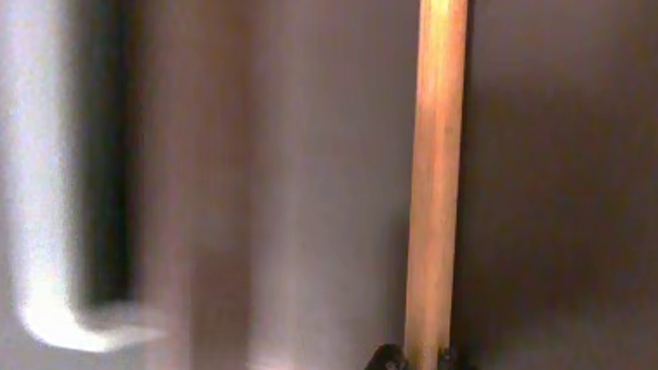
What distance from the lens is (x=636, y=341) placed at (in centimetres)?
8.5

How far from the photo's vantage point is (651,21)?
7.9cm

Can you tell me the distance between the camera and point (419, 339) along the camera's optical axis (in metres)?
0.098

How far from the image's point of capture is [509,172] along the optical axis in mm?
90

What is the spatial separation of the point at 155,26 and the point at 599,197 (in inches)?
3.40

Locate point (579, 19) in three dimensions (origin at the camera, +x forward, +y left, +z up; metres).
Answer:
(0.083, -0.039, 0.026)

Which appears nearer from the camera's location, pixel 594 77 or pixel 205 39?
pixel 594 77

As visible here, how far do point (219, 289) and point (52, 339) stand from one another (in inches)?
1.74

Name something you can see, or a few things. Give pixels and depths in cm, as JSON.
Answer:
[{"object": "thin wooden chopstick", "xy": [438, 124], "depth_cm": 9.3}]

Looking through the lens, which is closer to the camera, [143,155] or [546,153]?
[546,153]

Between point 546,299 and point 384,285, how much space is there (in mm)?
28

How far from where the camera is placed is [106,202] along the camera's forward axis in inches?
4.66

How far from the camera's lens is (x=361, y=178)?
0.329 feet

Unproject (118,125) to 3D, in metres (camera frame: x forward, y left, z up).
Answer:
(0.118, 0.041, 0.012)

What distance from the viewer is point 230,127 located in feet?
0.357

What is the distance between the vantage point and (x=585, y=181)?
0.281ft

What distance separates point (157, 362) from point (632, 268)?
94 millimetres
